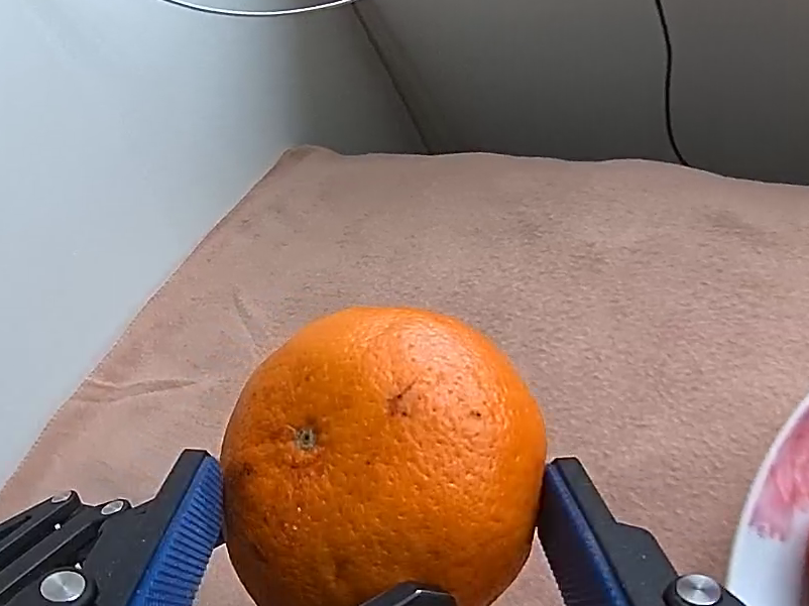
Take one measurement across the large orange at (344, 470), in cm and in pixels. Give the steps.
Real span ~ 6.1 cm
Edge pixels: (223, 484), (545, 448)
Apparent span = sqrt((545 - 223)**2 + (484 - 448)**2) = 324 px
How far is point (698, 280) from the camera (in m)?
0.24
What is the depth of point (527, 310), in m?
0.27
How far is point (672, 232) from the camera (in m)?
0.26
